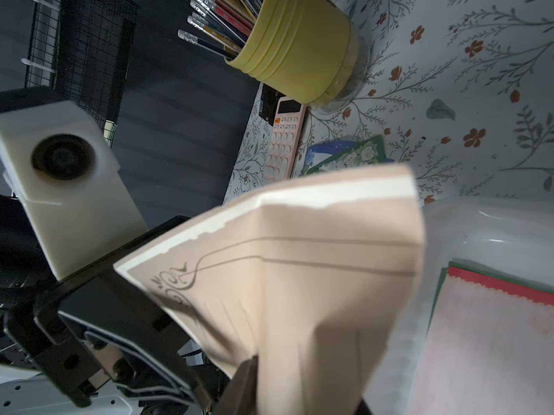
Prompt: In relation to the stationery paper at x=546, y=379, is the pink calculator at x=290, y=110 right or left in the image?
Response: Left.

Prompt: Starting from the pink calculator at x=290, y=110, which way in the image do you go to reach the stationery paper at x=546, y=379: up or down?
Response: Down.

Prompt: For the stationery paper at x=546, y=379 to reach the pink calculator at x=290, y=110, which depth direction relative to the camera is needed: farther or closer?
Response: Farther.

